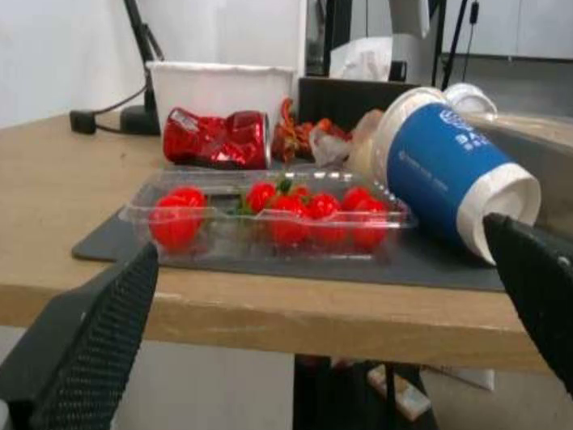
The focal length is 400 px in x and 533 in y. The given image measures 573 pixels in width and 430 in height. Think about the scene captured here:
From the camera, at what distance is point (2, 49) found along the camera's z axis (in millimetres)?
844

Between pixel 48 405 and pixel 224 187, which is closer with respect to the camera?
pixel 48 405

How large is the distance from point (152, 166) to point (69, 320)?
0.422 m

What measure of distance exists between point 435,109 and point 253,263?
0.172m

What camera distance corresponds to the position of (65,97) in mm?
862

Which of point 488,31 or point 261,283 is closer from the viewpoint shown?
point 261,283

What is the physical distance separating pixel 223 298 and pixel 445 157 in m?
0.172

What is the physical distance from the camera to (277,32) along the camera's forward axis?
0.763m

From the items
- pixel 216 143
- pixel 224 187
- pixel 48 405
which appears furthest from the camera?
pixel 216 143

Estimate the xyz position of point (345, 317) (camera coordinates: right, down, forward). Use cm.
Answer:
(3.4, 4.2, 21.9)

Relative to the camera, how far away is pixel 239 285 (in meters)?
0.240

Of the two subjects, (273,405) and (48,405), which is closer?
(48,405)

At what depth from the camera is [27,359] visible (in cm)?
7.4

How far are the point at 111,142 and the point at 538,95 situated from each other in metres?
3.090

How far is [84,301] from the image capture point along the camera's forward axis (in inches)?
3.38

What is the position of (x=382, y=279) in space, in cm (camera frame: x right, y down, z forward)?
(6.2, 3.1, 25.2)

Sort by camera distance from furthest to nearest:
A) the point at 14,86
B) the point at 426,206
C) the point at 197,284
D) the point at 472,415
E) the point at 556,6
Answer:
1. the point at 556,6
2. the point at 472,415
3. the point at 14,86
4. the point at 426,206
5. the point at 197,284

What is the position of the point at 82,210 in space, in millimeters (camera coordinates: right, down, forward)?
(-177, -3, 341)

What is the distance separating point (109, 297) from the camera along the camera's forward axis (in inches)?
3.51

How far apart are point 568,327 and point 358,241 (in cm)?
18.5

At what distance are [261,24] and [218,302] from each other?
62.6 cm

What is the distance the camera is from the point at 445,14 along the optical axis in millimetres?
2407

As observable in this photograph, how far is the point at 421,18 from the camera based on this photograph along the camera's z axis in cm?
124.1
